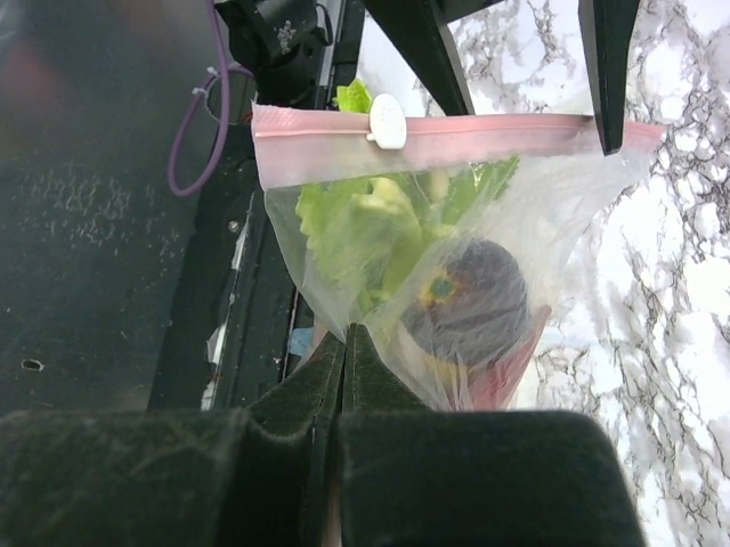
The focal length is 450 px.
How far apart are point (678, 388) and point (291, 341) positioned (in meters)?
0.348

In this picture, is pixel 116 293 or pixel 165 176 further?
pixel 165 176

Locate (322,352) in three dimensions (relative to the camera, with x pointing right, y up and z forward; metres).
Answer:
(-0.012, -0.020, 0.116)

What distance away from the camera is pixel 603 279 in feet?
1.377

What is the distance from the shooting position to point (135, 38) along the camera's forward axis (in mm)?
605

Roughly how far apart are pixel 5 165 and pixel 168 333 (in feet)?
1.091

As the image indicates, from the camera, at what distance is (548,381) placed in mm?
393

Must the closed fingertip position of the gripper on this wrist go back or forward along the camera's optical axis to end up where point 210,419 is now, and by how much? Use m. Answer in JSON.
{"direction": "back", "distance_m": 0.114}

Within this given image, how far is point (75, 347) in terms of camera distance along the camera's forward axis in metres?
0.451

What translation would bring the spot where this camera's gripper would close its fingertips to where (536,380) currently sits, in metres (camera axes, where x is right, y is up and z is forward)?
(0.155, -0.072, 0.245)

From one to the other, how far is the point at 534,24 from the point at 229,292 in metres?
0.480

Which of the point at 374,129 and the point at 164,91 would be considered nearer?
the point at 374,129

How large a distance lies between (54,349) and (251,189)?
260mm

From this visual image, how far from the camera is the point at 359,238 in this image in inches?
5.68

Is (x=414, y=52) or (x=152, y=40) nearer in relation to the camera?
(x=414, y=52)

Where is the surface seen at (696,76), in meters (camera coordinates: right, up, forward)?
(0.363, 0.220, 0.489)

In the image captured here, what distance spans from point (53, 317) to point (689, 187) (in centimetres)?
66.7

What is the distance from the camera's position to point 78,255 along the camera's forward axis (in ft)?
1.609

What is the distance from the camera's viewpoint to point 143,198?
1.665 ft

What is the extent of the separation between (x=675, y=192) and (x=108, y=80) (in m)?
0.685

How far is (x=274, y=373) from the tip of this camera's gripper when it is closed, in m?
0.296

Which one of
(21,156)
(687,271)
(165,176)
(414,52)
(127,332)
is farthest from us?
(21,156)

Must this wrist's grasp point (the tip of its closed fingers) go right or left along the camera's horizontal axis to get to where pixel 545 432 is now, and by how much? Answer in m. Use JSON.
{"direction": "right", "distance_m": 0.019}

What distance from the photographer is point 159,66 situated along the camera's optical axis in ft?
1.901

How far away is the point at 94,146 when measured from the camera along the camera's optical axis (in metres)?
0.544

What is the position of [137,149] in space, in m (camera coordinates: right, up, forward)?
(-0.277, 0.152, 0.534)

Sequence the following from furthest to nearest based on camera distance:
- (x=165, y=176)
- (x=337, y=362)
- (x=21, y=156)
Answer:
1. (x=21, y=156)
2. (x=165, y=176)
3. (x=337, y=362)
